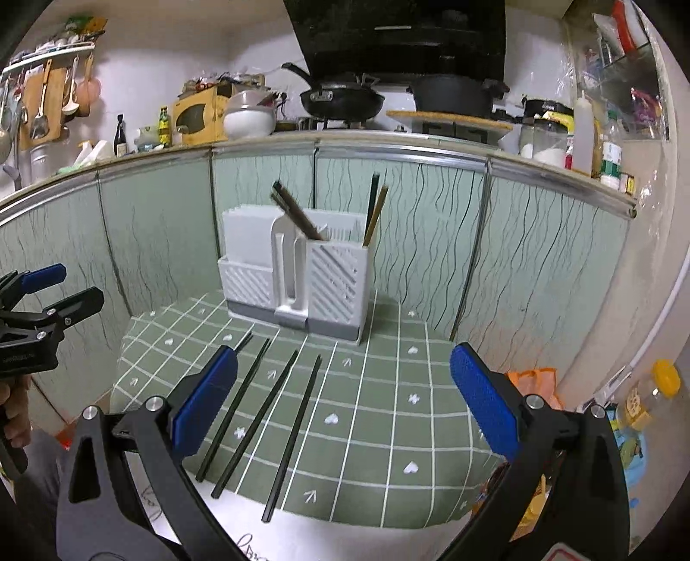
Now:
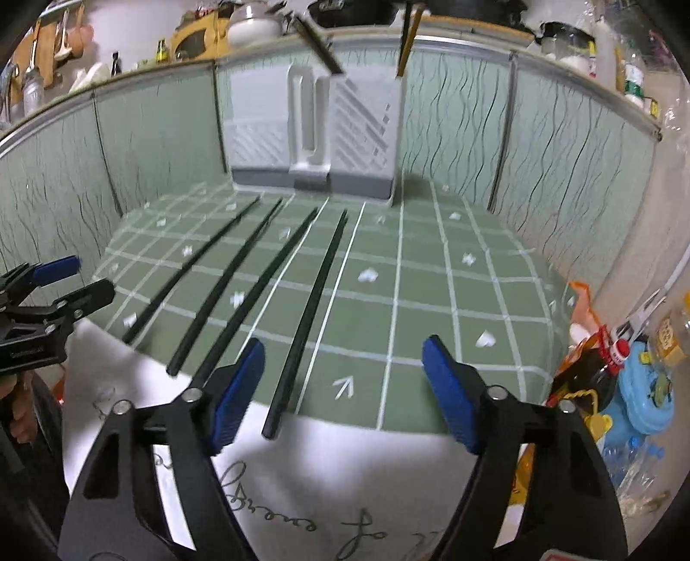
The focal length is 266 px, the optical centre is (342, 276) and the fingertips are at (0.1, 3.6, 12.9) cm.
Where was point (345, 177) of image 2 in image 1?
[320, 322]
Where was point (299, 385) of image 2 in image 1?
[283, 493]
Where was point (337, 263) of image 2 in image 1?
[310, 407]
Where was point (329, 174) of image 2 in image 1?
[307, 319]
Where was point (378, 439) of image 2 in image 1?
[333, 528]
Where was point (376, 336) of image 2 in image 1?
[333, 465]
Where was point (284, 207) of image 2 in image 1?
[271, 343]
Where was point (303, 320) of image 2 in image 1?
[286, 451]
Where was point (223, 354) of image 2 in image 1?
[234, 471]
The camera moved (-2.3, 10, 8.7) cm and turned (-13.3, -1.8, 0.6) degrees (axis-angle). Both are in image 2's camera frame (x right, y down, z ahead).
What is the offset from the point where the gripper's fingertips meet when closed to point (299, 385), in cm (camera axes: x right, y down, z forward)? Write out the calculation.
Match in image 1: (283, 493)
Lens distortion: too large to triangulate
Depth by eye ≈ 15.1 cm
Right of the camera ≈ -2.6 cm
Down from the camera ≈ 6.7 cm
Offset = (right, down, depth) - fingertips = (-2.6, 6.7, 15.1) - (0.1, 3.6, 12.9) = (-2.7, 3.1, 2.2) cm
Would closing now pinch that exact spot? no
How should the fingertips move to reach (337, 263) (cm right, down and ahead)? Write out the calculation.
Match in image 1: (310, 407)
Lens distortion: too large to triangulate
Depth by eye ≈ 23.7 cm
Right of the camera = (x - centre x) · depth / focal length = (337 - 342) · 23.7 / 266 = -0.4 cm
Down from the camera = (y - centre y) · depth / focal length = (263 - 276) · 23.7 / 266 = -1.2 cm
Offset = (right, down, depth) - fingertips = (-0.4, -1.2, 23.7) - (0.1, 3.6, 12.9) = (-0.5, -4.8, 10.8) cm
Would closing now pinch that exact spot? no
